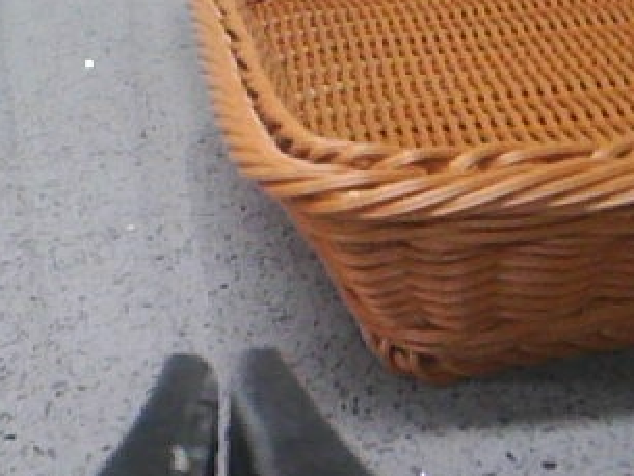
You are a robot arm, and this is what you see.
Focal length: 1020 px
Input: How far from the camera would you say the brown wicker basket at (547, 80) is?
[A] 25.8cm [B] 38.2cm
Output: [B]
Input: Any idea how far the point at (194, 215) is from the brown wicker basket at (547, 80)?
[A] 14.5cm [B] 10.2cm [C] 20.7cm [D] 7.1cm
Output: [A]
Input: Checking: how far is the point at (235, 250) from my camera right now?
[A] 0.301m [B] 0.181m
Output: [A]
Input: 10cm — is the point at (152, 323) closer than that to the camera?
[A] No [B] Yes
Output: [A]
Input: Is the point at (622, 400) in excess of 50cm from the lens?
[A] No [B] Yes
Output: [A]
